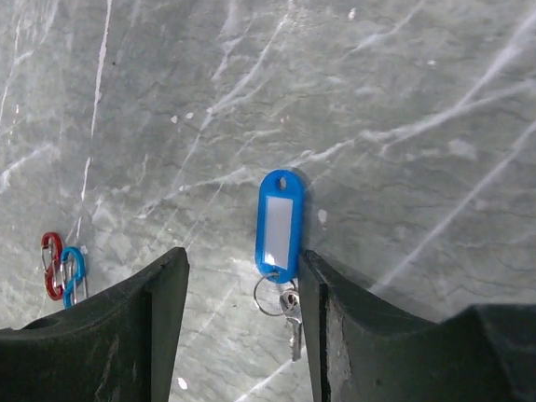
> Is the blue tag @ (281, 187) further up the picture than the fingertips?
yes
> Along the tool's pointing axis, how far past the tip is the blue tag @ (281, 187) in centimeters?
2.3
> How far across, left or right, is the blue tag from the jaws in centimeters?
1.4 to the right
